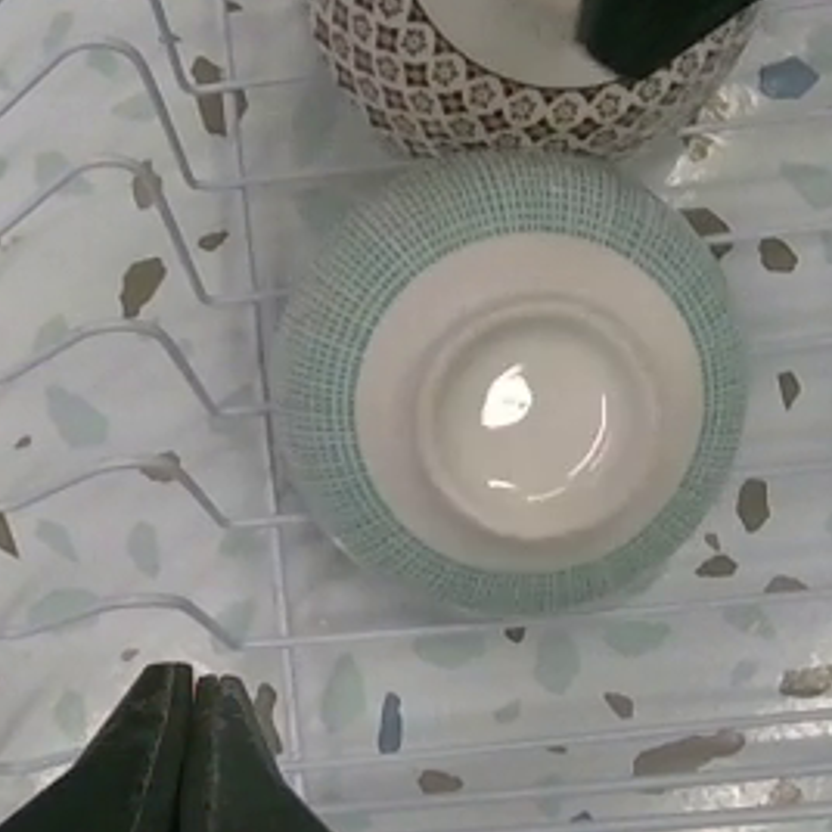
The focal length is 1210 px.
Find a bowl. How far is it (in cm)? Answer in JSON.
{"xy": [507, 364], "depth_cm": 25.0}
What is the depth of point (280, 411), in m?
0.29
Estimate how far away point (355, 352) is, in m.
0.26
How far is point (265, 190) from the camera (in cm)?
34.1
